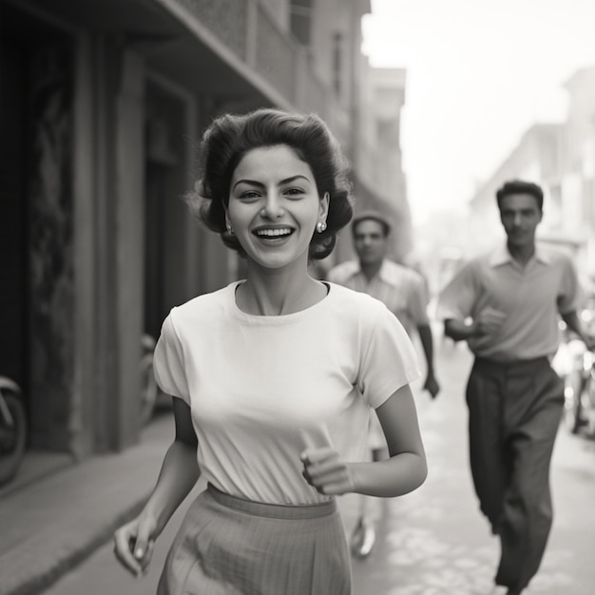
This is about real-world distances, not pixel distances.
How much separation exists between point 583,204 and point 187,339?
139ft

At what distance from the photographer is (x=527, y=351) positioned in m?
5.42

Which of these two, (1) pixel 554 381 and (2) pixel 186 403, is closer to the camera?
(2) pixel 186 403

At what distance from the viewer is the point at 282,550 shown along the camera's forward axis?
240 cm

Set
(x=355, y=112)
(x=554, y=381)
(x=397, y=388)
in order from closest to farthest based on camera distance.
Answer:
(x=397, y=388), (x=554, y=381), (x=355, y=112)

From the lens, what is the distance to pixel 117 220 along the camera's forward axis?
8.88 metres

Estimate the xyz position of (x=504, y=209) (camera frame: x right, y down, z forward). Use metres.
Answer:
(1.07, -0.45, 5.47)

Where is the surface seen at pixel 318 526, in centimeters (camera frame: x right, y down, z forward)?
(5, 53, 245)

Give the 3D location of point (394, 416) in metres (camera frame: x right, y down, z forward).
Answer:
(0.22, 0.27, 2.41)

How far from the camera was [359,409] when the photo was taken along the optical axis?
2.46m

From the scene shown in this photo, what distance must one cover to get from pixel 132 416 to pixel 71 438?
2.63ft

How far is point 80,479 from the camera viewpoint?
7.82m

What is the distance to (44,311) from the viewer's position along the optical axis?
8.56 m

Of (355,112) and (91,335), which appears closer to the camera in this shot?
(91,335)

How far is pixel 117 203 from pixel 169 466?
6.45 meters

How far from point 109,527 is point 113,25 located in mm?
4271

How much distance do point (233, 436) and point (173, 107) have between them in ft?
33.3

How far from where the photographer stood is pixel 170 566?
8.14 ft

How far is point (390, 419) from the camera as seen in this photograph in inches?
95.0

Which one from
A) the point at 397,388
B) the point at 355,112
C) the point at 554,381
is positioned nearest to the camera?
the point at 397,388

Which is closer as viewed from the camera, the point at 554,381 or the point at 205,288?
the point at 554,381

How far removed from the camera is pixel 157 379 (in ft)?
8.61

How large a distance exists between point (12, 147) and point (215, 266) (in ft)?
17.3
